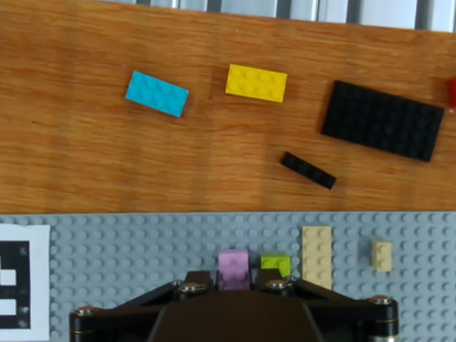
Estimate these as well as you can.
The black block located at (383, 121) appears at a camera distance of 28.2 cm.
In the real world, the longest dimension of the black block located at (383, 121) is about 6.3 cm.
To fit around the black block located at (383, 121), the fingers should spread 3.2 cm.
